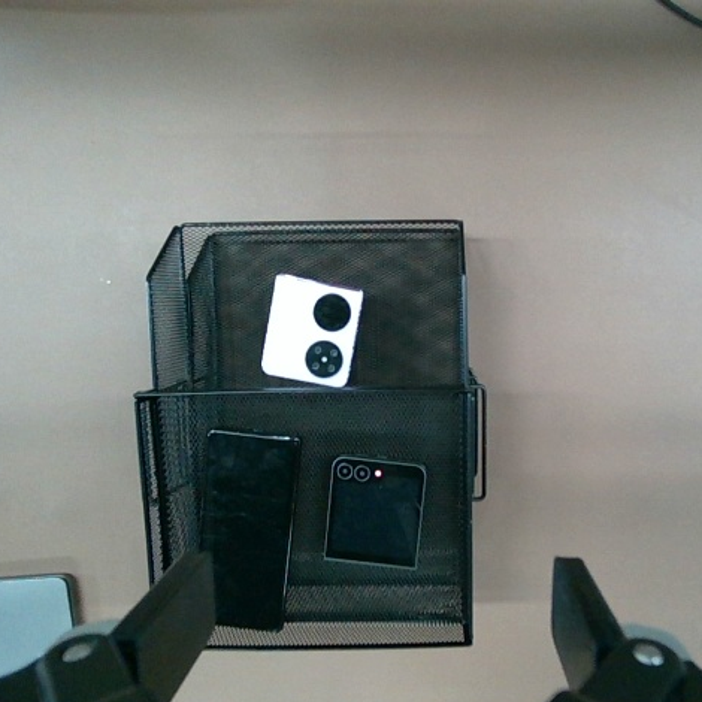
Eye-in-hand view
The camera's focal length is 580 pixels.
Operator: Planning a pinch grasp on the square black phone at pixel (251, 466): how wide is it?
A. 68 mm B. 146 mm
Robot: A
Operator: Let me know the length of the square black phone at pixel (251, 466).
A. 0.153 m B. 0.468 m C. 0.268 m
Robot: A
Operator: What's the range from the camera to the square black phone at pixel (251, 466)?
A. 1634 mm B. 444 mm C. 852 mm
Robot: B
